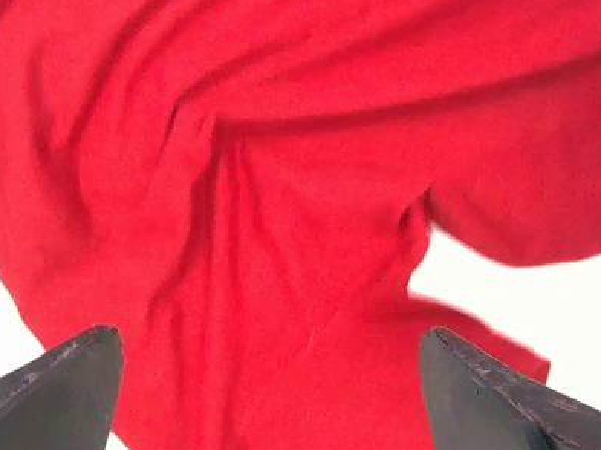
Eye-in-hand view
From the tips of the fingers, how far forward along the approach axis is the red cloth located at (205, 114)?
20.7 cm or so.

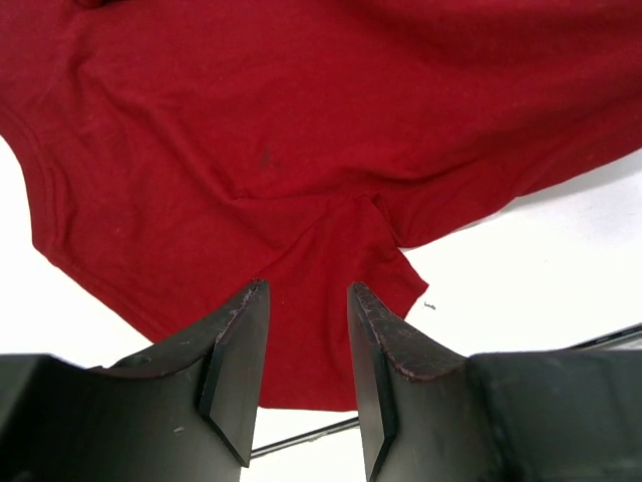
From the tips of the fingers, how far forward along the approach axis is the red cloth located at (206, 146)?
22.5 cm or so.

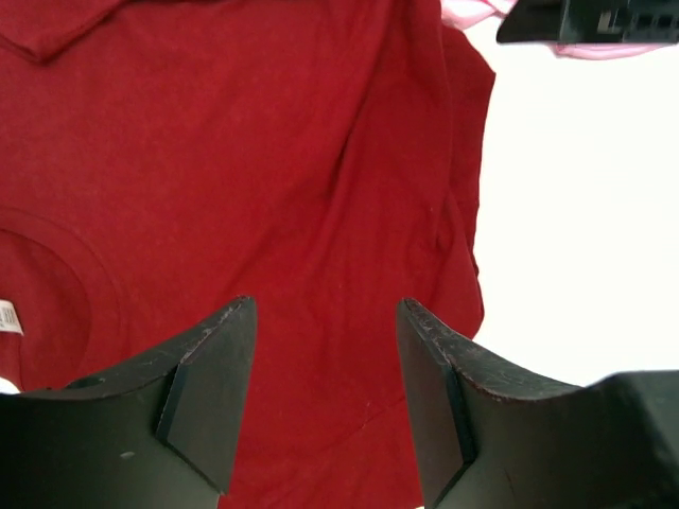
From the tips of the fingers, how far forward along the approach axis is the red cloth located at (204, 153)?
20.5 cm or so.

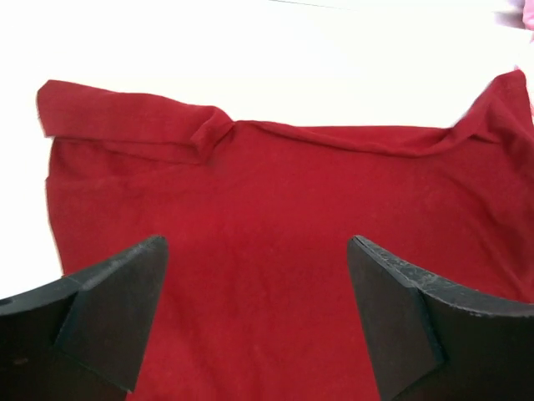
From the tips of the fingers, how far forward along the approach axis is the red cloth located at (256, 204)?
13.0 cm or so.

